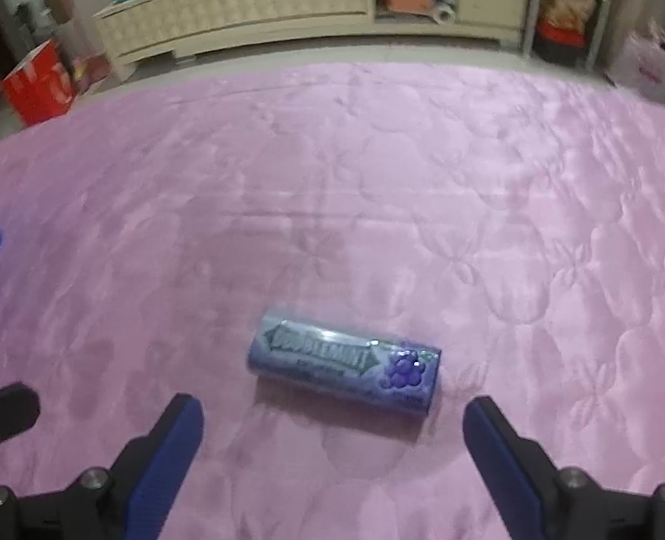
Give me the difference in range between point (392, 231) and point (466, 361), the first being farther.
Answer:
0.045 metres
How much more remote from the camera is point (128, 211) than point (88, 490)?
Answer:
0.180 metres
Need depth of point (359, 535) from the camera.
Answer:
0.122 metres
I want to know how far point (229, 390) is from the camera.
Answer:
0.162 metres
